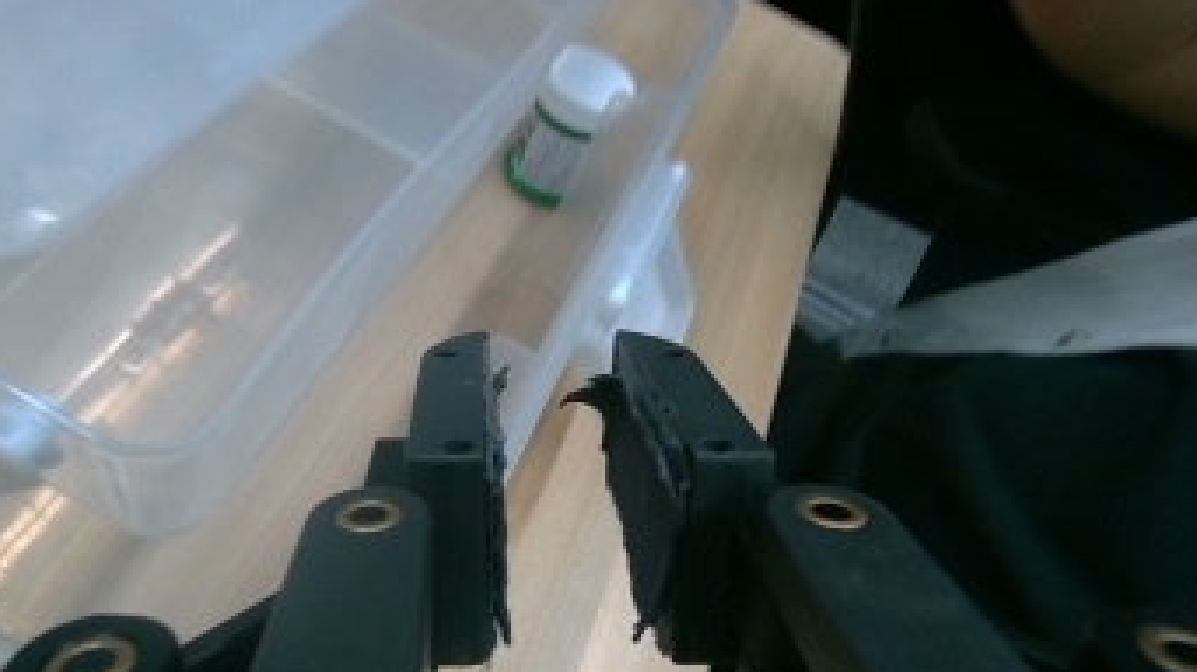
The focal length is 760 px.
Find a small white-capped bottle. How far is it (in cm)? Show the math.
Pixel: (586, 82)
Edge pixels: (518, 187), (607, 57)
Size in the image = √((607 - 518)² + (187 - 57)²) = 158 px
Real size ≈ 6.4 cm
Distance = focal length · real size / size in the image = 760 · 6.4 / 158 = 30.8 cm
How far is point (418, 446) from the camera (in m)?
0.08
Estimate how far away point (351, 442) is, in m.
0.26
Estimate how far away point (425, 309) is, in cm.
29.5
